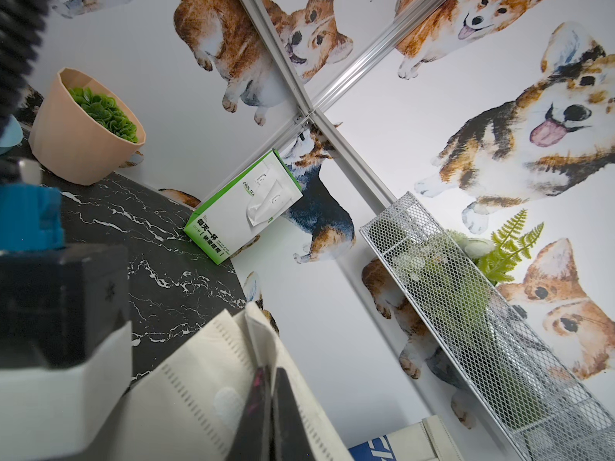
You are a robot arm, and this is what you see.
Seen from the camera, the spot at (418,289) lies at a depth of 45 centimeters.
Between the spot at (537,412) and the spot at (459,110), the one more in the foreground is the spot at (537,412).
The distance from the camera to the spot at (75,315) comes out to 5 centimeters.
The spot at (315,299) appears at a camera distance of 63 centimeters.
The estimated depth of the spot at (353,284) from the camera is 61 centimeters.
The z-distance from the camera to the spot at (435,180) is 61 centimeters.
